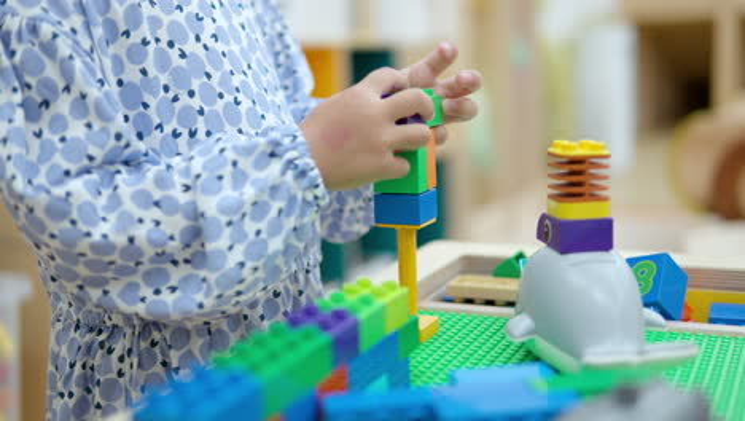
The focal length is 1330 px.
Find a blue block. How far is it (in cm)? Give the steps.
Position in the image: (502, 373)
Edge pixels: (451, 378), (553, 370)
Size in pixels = √((553 - 451)² + (378 - 370)²) = 102 px
Physical size ≈ 5.5 cm
Depth = focal length · physical size / size in pixels = 1330 · 5.5 / 102 = 71.7 cm
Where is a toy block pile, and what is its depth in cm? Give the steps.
Position in the image: (577, 200)
Edge pixels: (577, 252), (580, 141)
Size in pixels = √((580 - 577)² + (252 - 141)²) = 111 px
Physical size ≈ 6.6 cm
Depth = focal length · physical size / size in pixels = 1330 · 6.6 / 111 = 79.1 cm
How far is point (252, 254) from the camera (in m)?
0.778
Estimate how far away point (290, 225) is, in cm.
78.8
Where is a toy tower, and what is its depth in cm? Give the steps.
Position in the image: (413, 208)
Edge pixels: (422, 338), (425, 90)
Size in pixels = √((425 - 422)² + (338 - 90)²) = 248 px
Physical size ≈ 15.7 cm
Depth = focal length · physical size / size in pixels = 1330 · 15.7 / 248 = 84.2 cm
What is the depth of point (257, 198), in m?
0.775
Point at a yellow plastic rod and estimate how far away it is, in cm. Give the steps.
Position in the image: (408, 263)
Edge pixels: (405, 227), (413, 313)
Size in pixels = √((413 - 405)² + (313 - 227)²) = 86 px
Physical size ≈ 5.6 cm
Depth = focal length · physical size / size in pixels = 1330 · 5.6 / 86 = 86.6 cm
